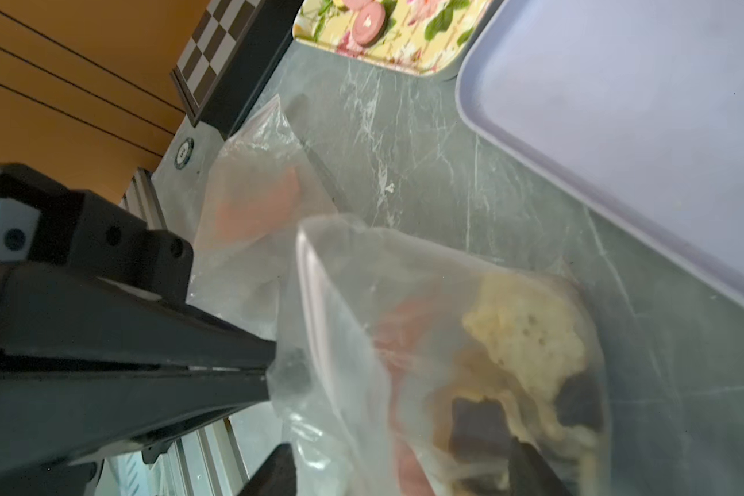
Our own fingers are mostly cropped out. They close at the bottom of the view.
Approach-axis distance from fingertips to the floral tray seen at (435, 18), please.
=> 23.0 cm.
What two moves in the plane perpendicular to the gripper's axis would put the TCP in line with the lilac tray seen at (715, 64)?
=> Right by 12.2 cm; up by 7.9 cm.
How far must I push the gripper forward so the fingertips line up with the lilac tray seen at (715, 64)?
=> 10.4 cm.
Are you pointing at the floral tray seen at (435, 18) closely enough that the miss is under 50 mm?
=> No.
